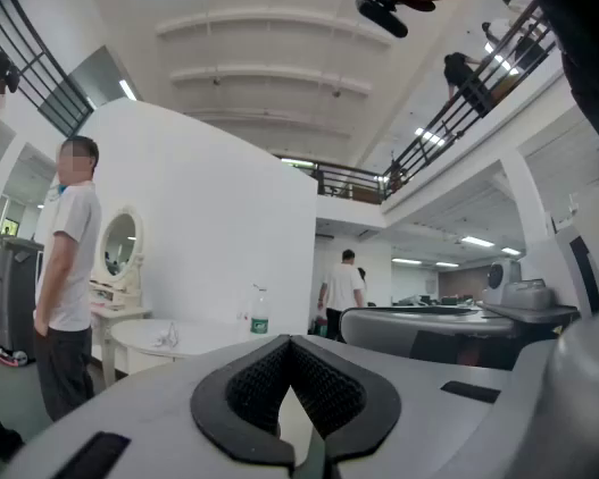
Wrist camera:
For this image, determine the depth of the point at x=236, y=144.
[A] 129 cm [B] 466 cm [C] 245 cm

A

Please verify whether the lens is less than 60 cm from the point at x=312, y=216.
[A] Yes [B] No

B

What's the as-the-crow-flies distance from the point at x=236, y=144 to the point at x=232, y=317?
[A] 46 cm [B] 26 cm [C] 79 cm [D] 136 cm

D

Could you work out the distance between the point at x=402, y=342 and the point at x=241, y=194?
[A] 81 cm [B] 32 cm [C] 51 cm [D] 130 cm

D

